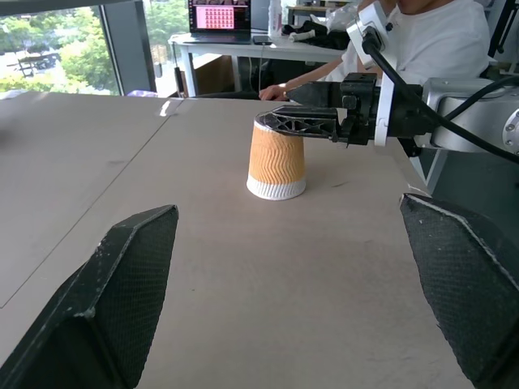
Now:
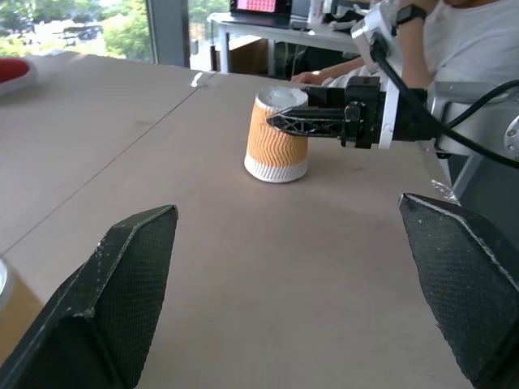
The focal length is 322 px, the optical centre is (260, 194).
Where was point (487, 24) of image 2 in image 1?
[438, 27]
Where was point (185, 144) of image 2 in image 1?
[163, 180]
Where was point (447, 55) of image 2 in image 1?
[405, 58]
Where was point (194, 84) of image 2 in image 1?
[163, 114]
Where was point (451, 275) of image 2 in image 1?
on the gripper
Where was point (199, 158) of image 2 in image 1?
[179, 194]
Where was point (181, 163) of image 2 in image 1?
[161, 202]
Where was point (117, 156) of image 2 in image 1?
[94, 202]
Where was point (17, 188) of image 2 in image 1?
out of view
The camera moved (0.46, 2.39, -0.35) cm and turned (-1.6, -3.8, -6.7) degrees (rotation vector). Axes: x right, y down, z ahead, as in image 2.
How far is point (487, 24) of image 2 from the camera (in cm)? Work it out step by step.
Match in image 1: (438, 27)
Lens distortion: small
Without the rotation = (438, 27) rotated by (1.6, 3.8, 6.7) degrees = (490, 33)
Parallax in y = 33 - 24 = 9 px, too small to triangulate
Depth ≈ 79.4 cm
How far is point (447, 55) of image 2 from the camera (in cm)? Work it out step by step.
Match in image 1: (405, 58)
Lens distortion: small
Without the rotation = (405, 58) rotated by (1.6, 3.8, 6.7) degrees = (450, 62)
Parallax in y = 62 - 55 = 7 px, too small to triangulate
Depth ≈ 87.6 cm
